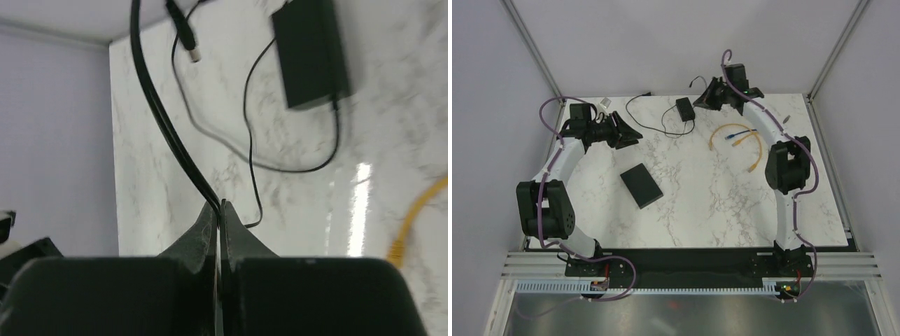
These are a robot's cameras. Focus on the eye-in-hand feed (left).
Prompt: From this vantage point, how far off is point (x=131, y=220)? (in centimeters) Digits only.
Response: 68.0

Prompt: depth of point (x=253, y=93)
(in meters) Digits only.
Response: 0.362

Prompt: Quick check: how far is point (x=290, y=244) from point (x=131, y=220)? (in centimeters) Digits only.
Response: 46.0

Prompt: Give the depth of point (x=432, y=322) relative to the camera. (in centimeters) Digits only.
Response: 24.5

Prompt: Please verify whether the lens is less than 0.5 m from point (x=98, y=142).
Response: No

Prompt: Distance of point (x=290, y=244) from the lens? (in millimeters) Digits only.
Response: 346

